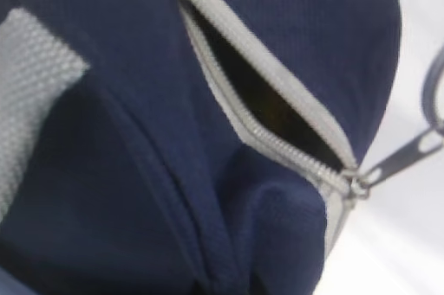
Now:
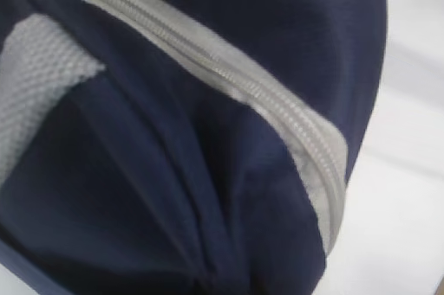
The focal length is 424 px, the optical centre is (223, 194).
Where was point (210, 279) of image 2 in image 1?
on the gripper
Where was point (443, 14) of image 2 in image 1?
out of view
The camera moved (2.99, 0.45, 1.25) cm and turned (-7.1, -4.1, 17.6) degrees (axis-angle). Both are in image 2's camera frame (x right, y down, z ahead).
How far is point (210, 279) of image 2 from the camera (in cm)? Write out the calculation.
Match in image 1: it moves with the camera, so can't triangulate
Depth by eye ≈ 10.1 cm
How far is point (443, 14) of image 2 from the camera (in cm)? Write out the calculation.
Match in image 1: out of view, so can't triangulate
Depth by eye ≈ 35.0 cm
